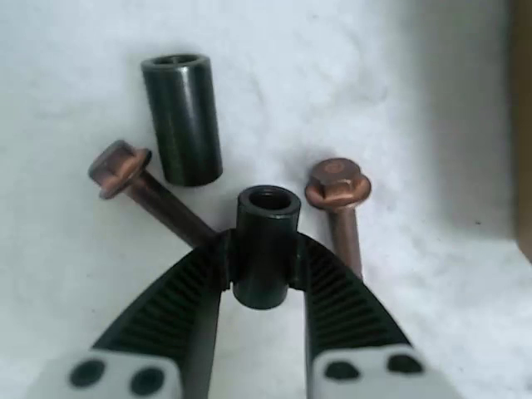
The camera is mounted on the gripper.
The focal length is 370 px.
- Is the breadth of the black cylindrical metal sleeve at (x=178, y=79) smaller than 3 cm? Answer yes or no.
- Yes
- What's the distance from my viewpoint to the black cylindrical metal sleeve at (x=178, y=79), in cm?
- 10.1 cm
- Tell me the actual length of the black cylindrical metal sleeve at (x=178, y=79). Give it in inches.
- 1.5 in
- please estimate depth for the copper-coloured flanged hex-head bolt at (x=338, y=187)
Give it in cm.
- 11.8 cm
